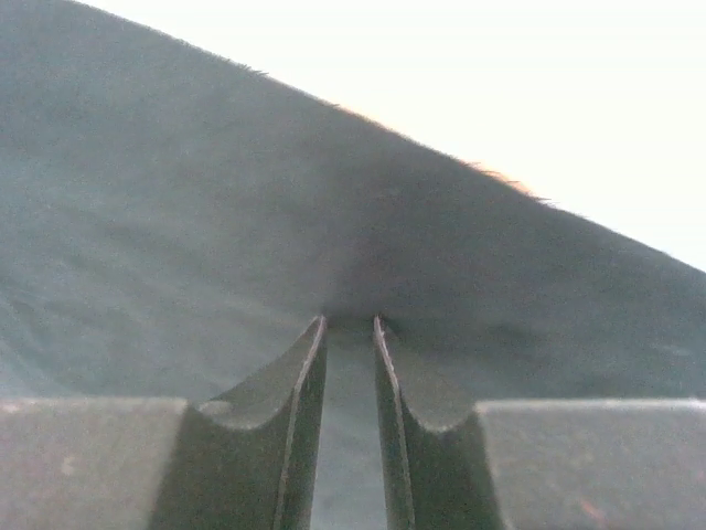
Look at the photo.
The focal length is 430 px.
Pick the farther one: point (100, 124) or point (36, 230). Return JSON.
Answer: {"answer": "point (36, 230)"}
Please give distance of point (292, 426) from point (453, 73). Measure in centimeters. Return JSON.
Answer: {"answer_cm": 9.2}
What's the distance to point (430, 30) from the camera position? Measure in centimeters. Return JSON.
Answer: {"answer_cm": 10.6}
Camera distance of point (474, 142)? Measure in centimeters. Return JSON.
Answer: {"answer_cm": 11.7}
